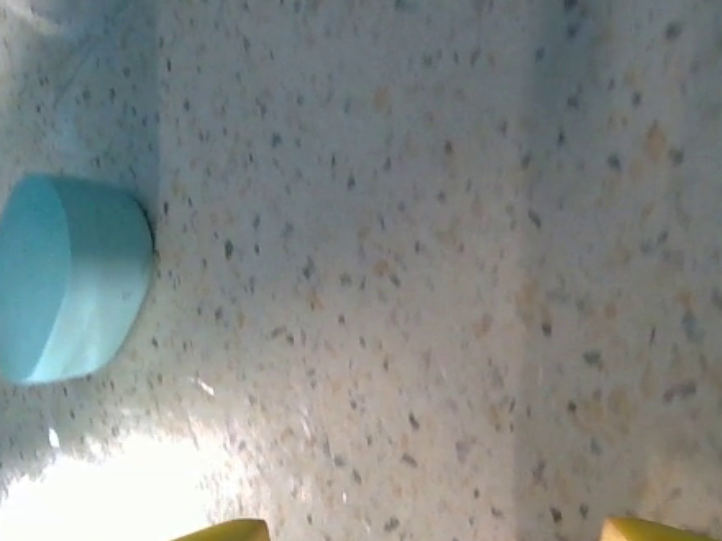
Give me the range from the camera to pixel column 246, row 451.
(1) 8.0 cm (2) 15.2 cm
(2) 15.2 cm

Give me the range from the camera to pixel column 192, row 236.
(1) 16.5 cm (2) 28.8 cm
(1) 16.5 cm

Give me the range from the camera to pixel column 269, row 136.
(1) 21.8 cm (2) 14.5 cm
(2) 14.5 cm

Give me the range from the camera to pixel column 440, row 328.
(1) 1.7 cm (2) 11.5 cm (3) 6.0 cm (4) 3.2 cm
(2) 11.5 cm

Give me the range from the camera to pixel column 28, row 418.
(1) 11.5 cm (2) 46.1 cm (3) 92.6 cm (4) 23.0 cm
(4) 23.0 cm

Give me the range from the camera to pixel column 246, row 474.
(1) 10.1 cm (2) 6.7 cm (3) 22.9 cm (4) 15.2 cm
(4) 15.2 cm

